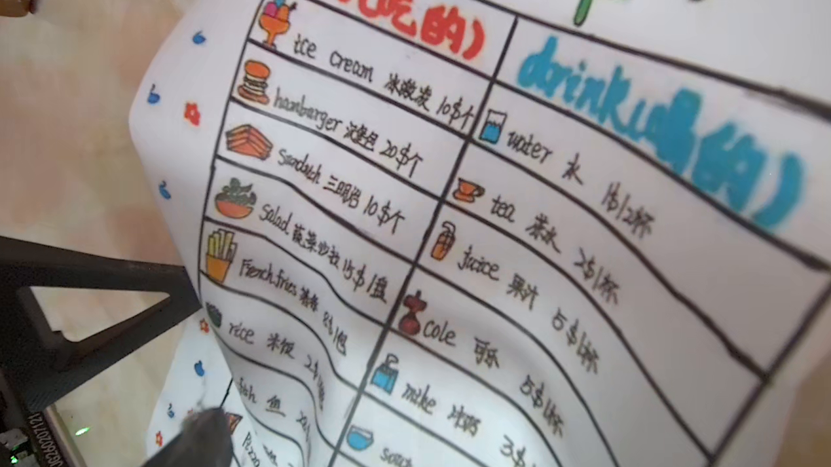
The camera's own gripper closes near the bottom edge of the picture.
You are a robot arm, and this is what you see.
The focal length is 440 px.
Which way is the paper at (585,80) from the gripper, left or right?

right

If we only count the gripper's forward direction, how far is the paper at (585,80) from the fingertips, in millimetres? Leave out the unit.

37

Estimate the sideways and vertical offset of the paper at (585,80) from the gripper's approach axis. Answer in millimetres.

right: 33, then up: 63

